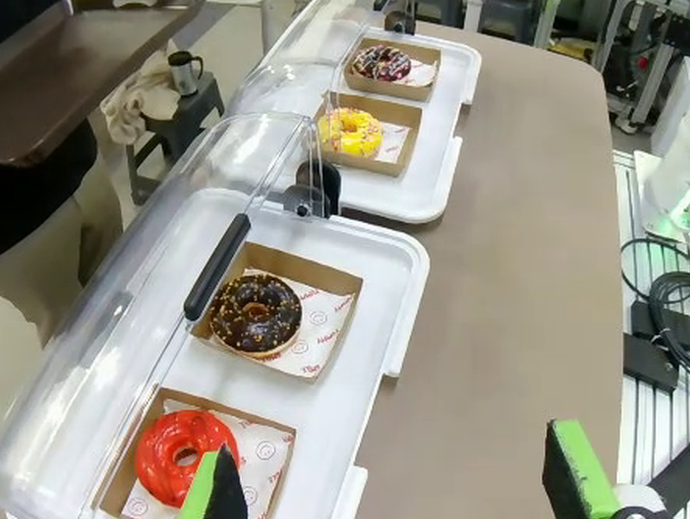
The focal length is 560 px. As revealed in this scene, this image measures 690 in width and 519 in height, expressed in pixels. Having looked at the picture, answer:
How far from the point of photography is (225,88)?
2.552m

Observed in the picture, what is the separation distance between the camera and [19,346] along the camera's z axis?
1501mm

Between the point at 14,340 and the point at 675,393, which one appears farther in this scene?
the point at 14,340

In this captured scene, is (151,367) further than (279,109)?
No

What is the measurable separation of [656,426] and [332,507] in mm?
502

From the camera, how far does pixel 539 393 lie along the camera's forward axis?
0.551m

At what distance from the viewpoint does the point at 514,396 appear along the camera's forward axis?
1.795 feet

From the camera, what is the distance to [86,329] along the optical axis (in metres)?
0.386

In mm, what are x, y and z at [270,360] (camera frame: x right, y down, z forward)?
(-73, 99, 542)

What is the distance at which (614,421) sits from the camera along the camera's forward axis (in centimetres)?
53.1

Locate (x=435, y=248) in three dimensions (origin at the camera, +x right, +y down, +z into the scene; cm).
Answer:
(10.7, -1.3, 66.6)

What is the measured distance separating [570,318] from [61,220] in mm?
723

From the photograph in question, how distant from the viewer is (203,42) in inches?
112.30

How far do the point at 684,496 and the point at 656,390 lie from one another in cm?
16.8

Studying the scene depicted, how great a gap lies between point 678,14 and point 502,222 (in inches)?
76.48

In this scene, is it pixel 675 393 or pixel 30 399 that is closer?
pixel 30 399

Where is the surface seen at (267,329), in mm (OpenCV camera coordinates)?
(-76, 68, 546)

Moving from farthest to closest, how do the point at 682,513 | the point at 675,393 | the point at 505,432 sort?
1. the point at 675,393
2. the point at 682,513
3. the point at 505,432

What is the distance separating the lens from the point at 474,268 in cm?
64.9

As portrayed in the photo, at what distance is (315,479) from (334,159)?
0.409 metres

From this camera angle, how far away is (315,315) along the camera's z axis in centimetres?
58.4

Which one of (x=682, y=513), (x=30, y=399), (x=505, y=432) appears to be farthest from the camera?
(x=682, y=513)

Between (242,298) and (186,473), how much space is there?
0.189m
